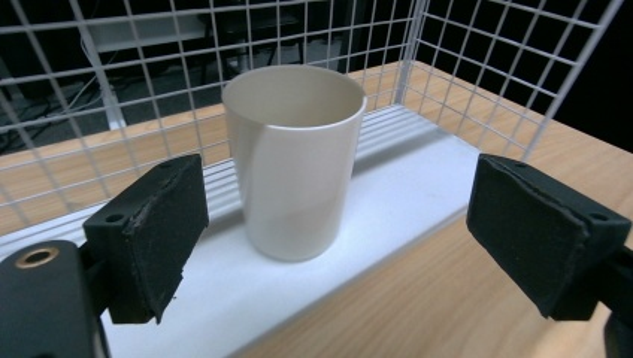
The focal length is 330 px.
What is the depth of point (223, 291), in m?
0.195
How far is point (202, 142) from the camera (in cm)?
33.0
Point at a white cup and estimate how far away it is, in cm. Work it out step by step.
Position in the image: (293, 105)
Opposite edges: (294, 66), (294, 260)
Apparent span = 260 - 66 = 194 px
Physical span ~ 11.9 cm
Distance from the camera = focal length * physical span / apparent span = 330 * 11.9 / 194 = 20.2 cm
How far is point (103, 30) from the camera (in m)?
1.518
